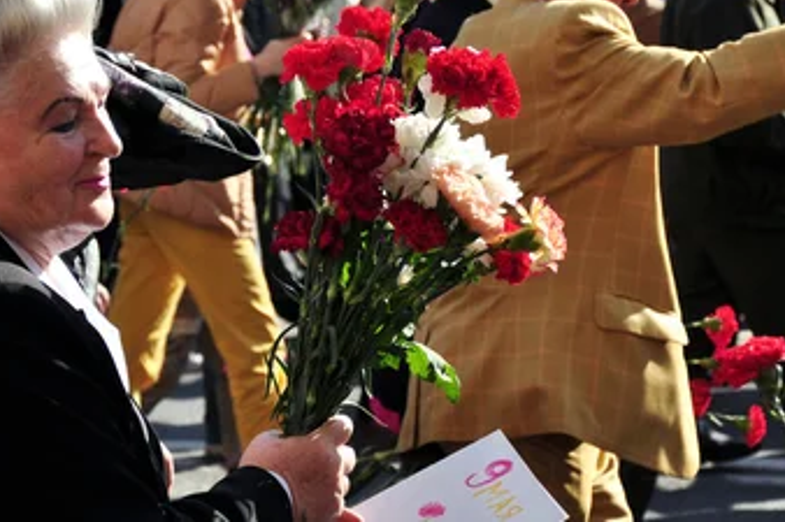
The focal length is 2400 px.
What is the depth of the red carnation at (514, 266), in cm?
360.9
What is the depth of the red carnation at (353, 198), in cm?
354.1
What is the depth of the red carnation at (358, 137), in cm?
356.1
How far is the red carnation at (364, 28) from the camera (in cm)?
394.5
